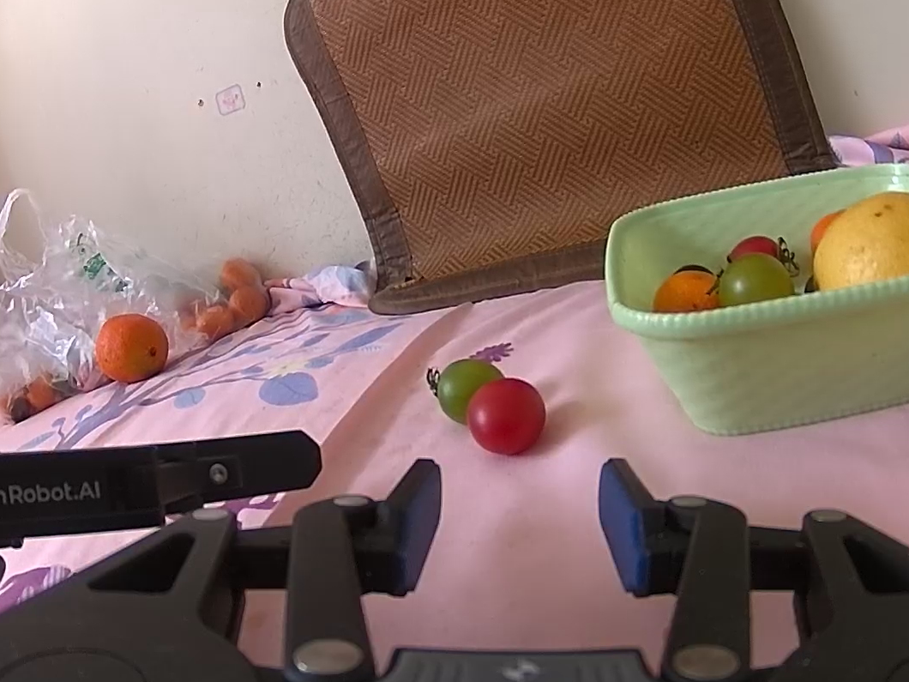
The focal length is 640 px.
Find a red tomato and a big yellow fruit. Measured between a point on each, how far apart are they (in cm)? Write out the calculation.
Red tomato: at (504, 416), depth ~ 23.5 cm
Big yellow fruit: at (895, 234), depth ~ 18.2 cm
Difference across the image ~ 14.3 cm
Depth difference = 23.5 - 18.2 = 5.3 cm
Distance = sqrt(difference across the image**2 + depth difference**2) = sqrt(14.3**2 + 5.3**2) = 15.3 cm
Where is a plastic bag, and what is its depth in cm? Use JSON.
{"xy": [18, 350], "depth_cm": 52.2}
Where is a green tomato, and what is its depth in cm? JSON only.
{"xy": [756, 277], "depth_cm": 21.2}
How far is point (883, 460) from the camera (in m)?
0.173
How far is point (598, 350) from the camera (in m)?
0.309
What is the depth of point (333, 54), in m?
0.503
